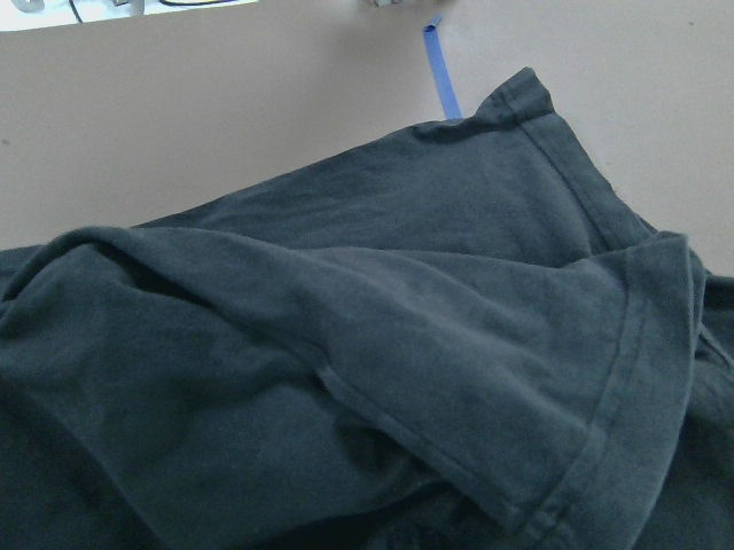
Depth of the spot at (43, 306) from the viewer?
~19.6 centimeters.
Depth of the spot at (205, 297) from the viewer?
~18.7 centimeters.
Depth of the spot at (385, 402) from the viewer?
~16.9 centimeters.
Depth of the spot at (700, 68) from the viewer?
~34.7 centimeters.
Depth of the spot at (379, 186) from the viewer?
~29.3 centimeters.
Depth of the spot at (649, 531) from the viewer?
~19.5 centimeters.
